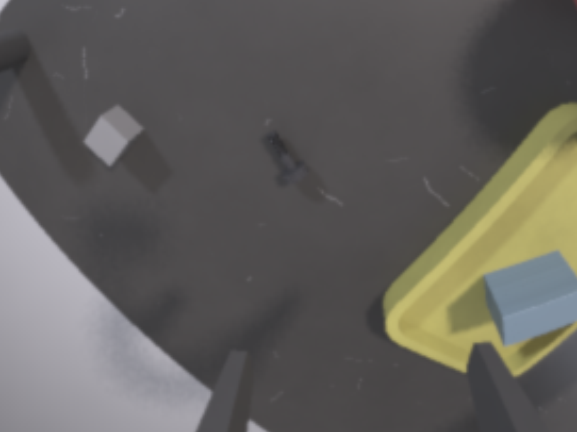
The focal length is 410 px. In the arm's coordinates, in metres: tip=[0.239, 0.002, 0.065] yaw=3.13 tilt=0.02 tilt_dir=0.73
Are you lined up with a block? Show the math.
Block: at (533, 296)
Where the gripper would land: (349, 185)
Error right in the picture: about 0.114 m
Error up in the picture: about -0.062 m
Picture right, in the arm's axes = (cos(yaw), sin(yaw)) = (cos(3.13), sin(3.13)) = (-1.000, 0.012)
Picture up, in the arm's axes = (-sin(yaw), cos(yaw)) = (-0.012, -1.000)
Move = error right * picture right + error up * picture up = 0.114 * (-1.000, 0.012) + (-0.062) * (-0.012, -1.000) = (-0.113, 0.063) m
New position = tip + move = (0.239, 0.002) + (-0.113, 0.063) = (0.126, 0.065) m
Length of the move = sqrt((-0.113)^2 + 0.063^2) = 0.129 m
Lined up (within 0.02 m)? 0.129 >= 0.02, so no
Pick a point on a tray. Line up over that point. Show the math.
Tray: at (546, 220)
Where the gripper would land: (349, 185)
Error right in the picture: about 0.129 m
Error up in the picture: about -0.028 m
Picture right, in the arm's axes = (cos(yaw), sin(yaw)) = (cos(3.13), sin(3.13)) = (-1.000, 0.012)
Picture up, in the arm's axes = (-sin(yaw), cos(yaw)) = (-0.012, -1.000)
Move = error right * picture right + error up * picture up = 0.129 * (-1.000, 0.012) + (-0.028) * (-0.012, -1.000) = (-0.129, 0.030) m
New position = tip + move = (0.239, 0.002) + (-0.129, 0.030) = (0.110, 0.032) m
Length of the move = sqrt((-0.129)^2 + 0.030^2) = 0.132 m
Lined up before moving (within 0.02 m)? 0.132 >= 0.02, so no
